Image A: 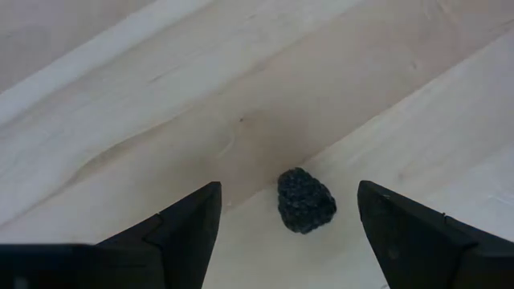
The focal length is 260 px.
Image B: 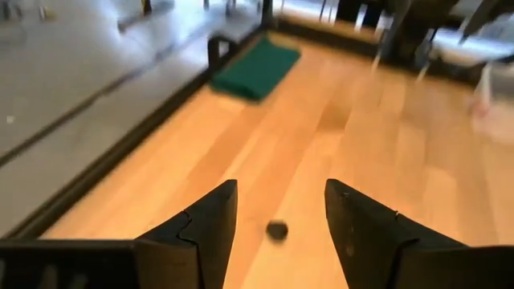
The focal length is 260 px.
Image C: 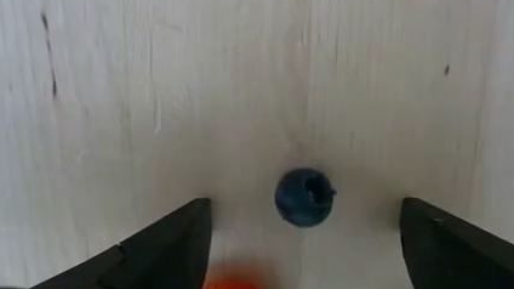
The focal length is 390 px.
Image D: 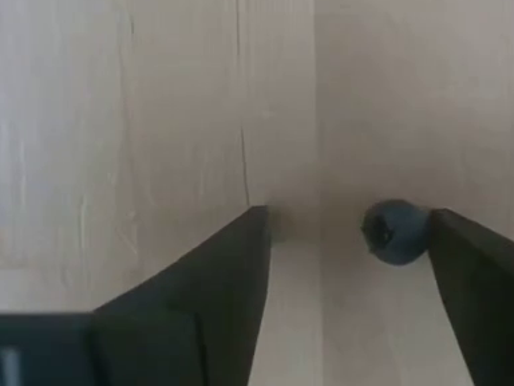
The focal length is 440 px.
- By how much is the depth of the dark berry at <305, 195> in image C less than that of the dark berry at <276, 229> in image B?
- 0.231 m
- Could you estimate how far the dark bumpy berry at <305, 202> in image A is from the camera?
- 0.108 m
